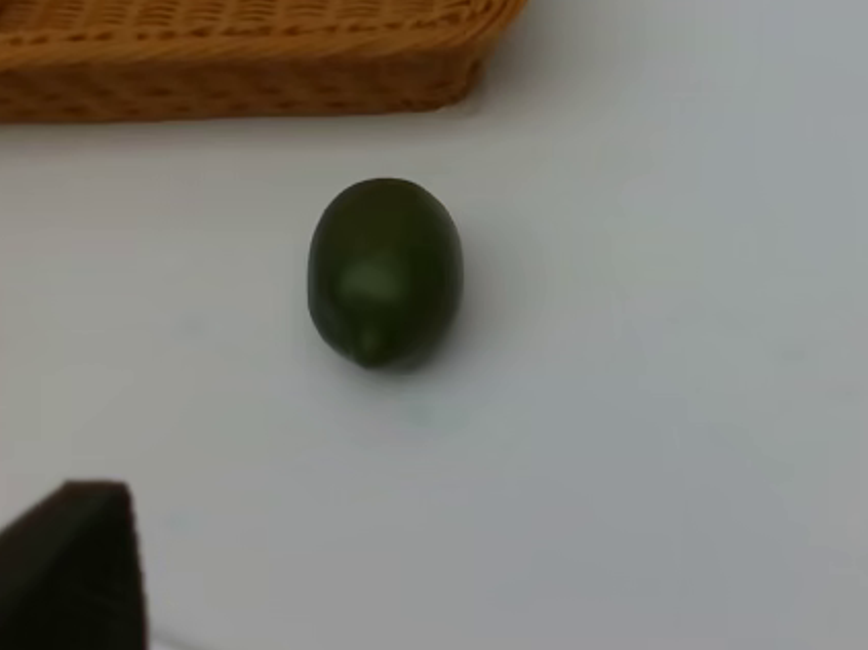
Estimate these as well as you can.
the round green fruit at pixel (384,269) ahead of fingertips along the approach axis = 11 in
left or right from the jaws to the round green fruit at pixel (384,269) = left
